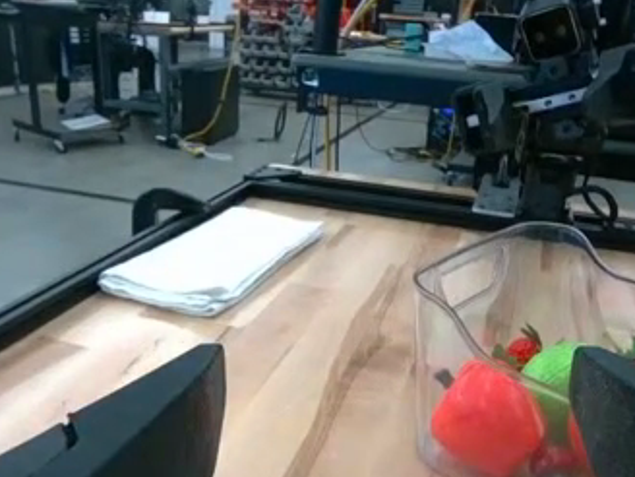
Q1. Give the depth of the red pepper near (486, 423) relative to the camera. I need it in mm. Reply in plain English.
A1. The estimated depth of the red pepper near (486, 423) from the camera is 339 millimetres.

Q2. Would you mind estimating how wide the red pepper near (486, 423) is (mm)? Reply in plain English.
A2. The span of the red pepper near (486, 423) from edge to edge is 56 millimetres.

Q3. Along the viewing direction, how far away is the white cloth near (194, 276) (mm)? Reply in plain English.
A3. The distance from the camera to the white cloth near (194, 276) comes out to 586 millimetres.

